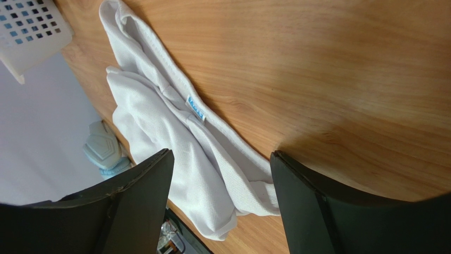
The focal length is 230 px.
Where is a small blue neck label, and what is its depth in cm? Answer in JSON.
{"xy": [190, 103], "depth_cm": 18.5}
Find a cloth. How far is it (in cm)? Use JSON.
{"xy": [221, 184], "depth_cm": 19.7}
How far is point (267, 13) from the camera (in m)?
0.101
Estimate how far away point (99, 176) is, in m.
0.873
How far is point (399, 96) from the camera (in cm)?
8.0
